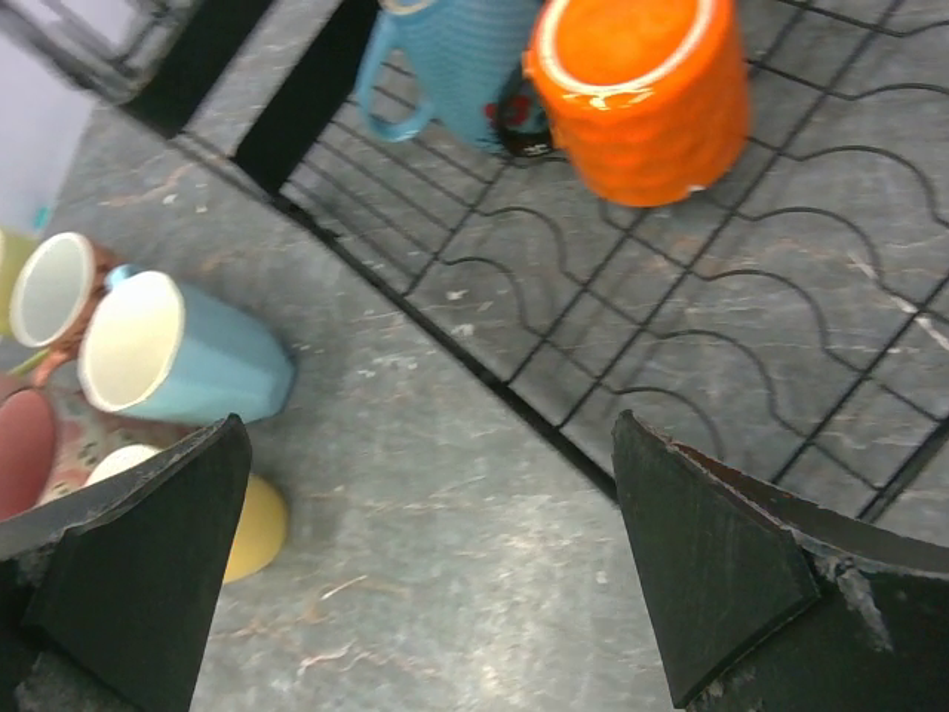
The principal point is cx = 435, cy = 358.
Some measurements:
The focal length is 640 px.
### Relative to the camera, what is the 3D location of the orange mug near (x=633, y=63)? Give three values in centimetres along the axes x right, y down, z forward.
(8.0, -12.0, 25.8)

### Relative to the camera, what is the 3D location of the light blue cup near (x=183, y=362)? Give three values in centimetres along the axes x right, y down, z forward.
(-13.7, 0.2, 34.7)

